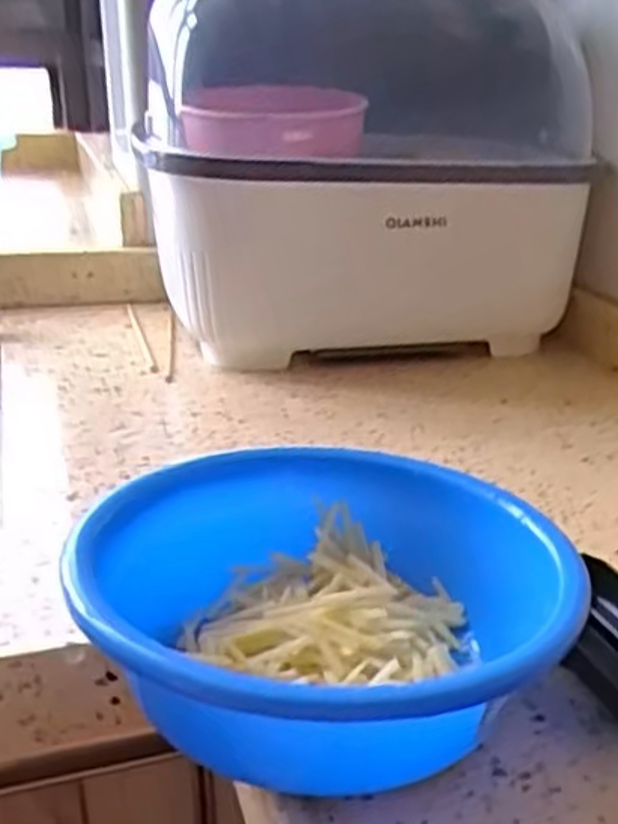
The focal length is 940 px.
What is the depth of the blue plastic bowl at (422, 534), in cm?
38.0
